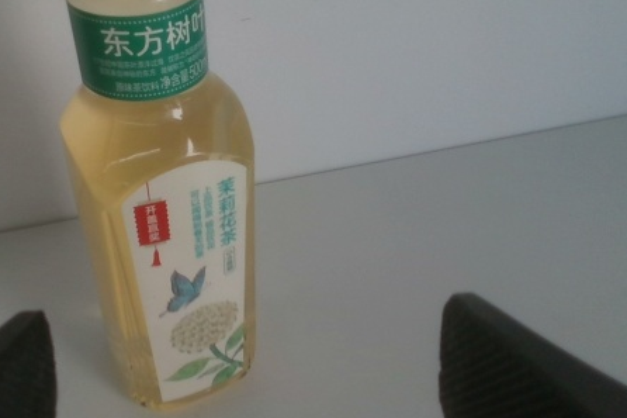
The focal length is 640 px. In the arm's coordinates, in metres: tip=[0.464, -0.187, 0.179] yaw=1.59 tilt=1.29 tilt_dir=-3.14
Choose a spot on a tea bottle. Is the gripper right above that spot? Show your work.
Tea bottle: at (155, 172)
Going straight down, the gripper lands: below the image
Offset right in the image ≈ -0.026 m
Offset up in the image ≈ 0.083 m
Image right, in the arm's axes = (cos(yaw), sin(yaw)) = (cos(1.59), sin(1.59)) = (-0.019, 1.000)
Image up, in the arm's axes = (-sin(yaw), cos(yaw)) = (-1.000, -0.019)
Move = offset right × image right + offset up × image up = -0.026 × (-0.019, 1.000) + 0.083 × (-1.000, -0.019) = (-0.083, -0.028) m
Goal = tip + move = (0.464, -0.187) + (-0.083, -0.028) = (0.381, -0.215) m
Length of the move = √((-0.083)² + (-0.028)²) = 0.088 m
Lined up (within 0.02 m)? 0.088 ≥ 0.02, so no
